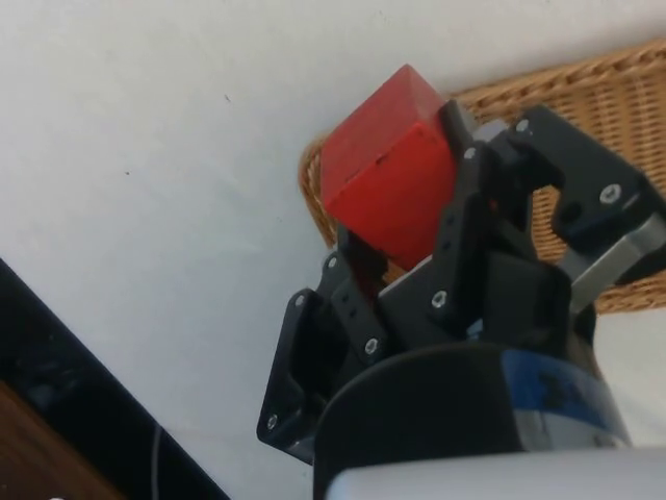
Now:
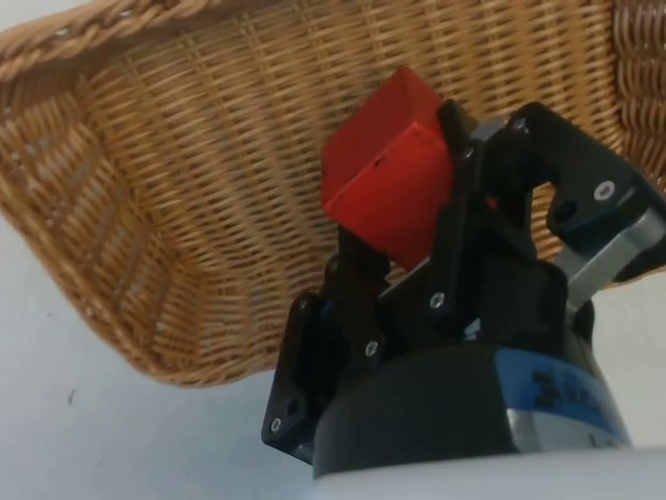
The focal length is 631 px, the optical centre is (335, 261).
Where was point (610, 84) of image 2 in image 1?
out of view
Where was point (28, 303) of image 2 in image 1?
[293, 276]
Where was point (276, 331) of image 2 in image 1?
hidden
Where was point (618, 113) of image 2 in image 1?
out of view
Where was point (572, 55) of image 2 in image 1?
out of view
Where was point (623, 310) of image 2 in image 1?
out of view
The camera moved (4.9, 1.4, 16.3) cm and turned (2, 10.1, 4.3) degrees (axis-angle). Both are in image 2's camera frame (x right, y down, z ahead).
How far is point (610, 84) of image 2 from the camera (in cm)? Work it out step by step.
In image 1: out of view, so can't triangulate
Estimated depth ~ 30.7 cm
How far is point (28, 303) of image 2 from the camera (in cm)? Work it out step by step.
In image 1: (293, 276)
Lens distortion: small
With the camera's turn undone = (293, 276) rotated by (-2, -10.1, -4.3) degrees = (181, 306)
Parallax in x = 181 - 28 = 153 px
Pixels from centre = 181 - 335 = -154 px
Depth = (focal length * move right - pixels from centre * move ahead) / parallax = (631 * 4.9 - (-154) * 16.3) / 153 = (3091.9 - (-2510.2)) / 153 = 5602.1 / 153 = 36.6 cm
